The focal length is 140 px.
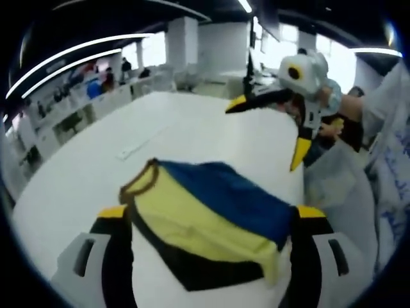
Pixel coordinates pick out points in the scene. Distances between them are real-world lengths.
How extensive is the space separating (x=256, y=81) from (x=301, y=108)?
2.427ft

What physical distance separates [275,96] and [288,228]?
0.859ft

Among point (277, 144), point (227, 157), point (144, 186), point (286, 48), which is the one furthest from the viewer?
point (286, 48)

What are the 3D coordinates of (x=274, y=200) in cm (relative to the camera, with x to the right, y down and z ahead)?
(14.2, 11.1, 26.3)

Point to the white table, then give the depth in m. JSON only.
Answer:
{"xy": [192, 121], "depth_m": 0.613}

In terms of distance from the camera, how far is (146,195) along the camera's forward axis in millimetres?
304

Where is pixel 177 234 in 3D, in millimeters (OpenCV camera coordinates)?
(-64, 162, 221)

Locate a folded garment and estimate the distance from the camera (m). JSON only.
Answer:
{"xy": [212, 215], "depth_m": 0.271}

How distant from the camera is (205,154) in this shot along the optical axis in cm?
43.4

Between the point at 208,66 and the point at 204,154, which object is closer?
the point at 204,154

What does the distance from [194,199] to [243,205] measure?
0.111 metres

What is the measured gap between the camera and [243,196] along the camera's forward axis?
0.289 m

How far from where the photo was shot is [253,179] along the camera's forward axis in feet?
1.167

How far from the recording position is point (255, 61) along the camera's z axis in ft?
2.543

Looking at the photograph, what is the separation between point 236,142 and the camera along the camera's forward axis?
0.492m

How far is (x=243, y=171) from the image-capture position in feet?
1.249

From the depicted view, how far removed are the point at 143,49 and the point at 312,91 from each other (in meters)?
6.994

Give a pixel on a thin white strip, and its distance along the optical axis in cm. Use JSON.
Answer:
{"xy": [134, 149], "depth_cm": 45.5}

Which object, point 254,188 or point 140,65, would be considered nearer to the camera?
point 254,188

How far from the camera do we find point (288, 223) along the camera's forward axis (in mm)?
214
